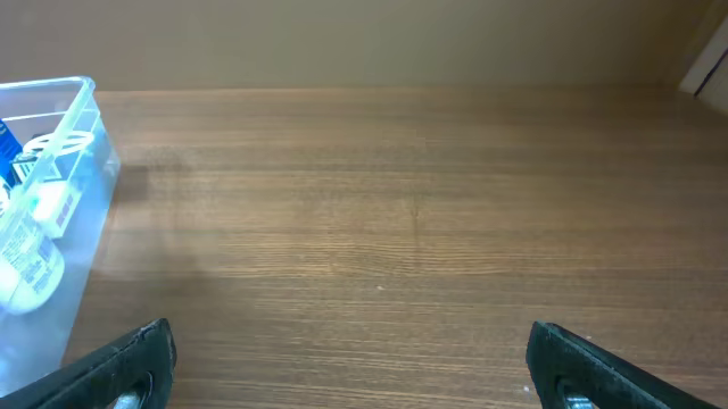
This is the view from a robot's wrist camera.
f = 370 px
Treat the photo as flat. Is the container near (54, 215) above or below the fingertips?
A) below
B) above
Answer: B) above
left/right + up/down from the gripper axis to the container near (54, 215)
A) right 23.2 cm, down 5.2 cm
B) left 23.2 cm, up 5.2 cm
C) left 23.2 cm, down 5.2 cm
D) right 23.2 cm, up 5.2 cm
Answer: C) left 23.2 cm, down 5.2 cm
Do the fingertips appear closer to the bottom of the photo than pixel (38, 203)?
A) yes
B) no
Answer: A) yes
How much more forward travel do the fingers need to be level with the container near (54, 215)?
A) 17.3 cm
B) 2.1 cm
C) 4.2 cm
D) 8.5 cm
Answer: A) 17.3 cm
